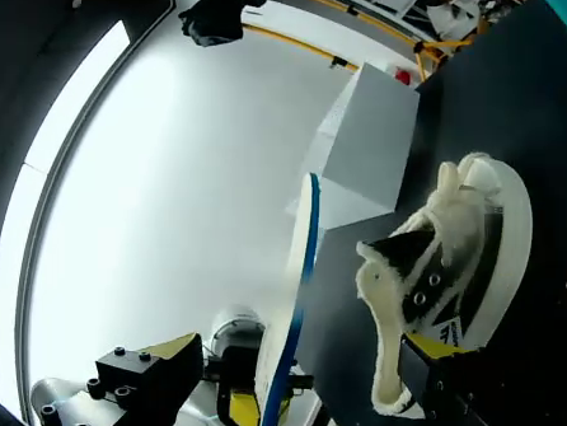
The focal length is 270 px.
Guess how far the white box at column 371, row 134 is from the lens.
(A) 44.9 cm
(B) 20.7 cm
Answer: (A)
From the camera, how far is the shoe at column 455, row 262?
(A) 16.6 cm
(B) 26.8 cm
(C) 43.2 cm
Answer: (A)
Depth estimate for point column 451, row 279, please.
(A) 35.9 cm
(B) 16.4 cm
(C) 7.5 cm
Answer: (B)
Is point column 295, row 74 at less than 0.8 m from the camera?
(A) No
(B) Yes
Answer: (A)
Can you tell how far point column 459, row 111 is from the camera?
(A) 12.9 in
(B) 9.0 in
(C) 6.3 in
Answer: (A)
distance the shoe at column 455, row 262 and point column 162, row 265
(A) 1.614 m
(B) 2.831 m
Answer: (A)
